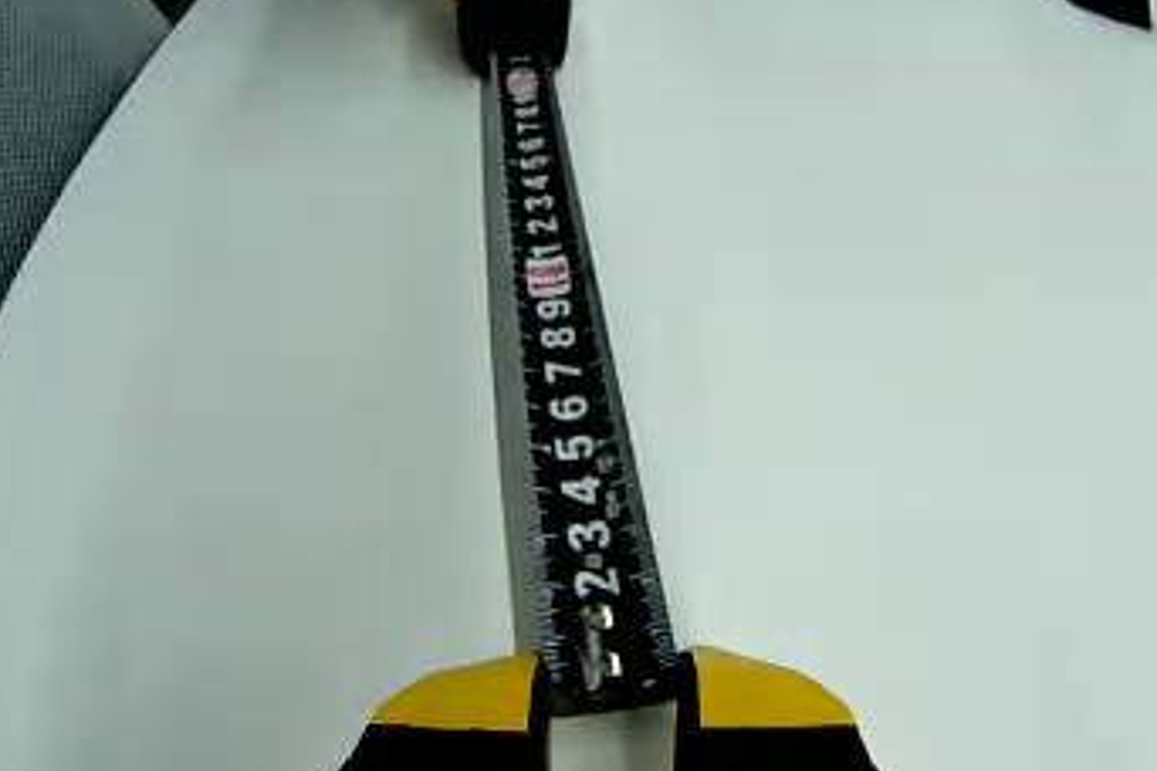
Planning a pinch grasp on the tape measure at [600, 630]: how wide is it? 0.03 metres
